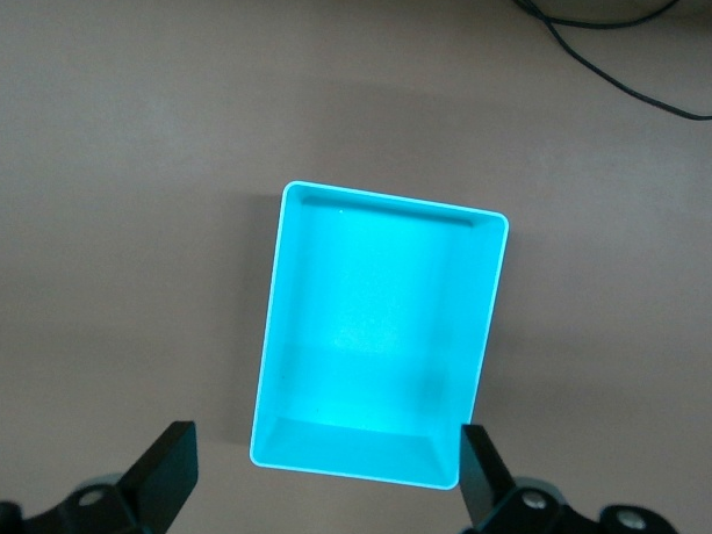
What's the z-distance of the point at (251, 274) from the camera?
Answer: About 57.4 cm.
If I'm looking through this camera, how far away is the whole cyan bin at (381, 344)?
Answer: About 58.5 cm.
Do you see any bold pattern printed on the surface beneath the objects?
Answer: No, the surface is plain, with only soft shadows and faint shading.
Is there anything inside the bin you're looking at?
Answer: No, the bin looks empty.
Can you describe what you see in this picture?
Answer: A bright cyan rectangular bin sits on a plain greyish-brown surface, with my black gripper fingers at the bottom edge and a dark cable in the top right corner.
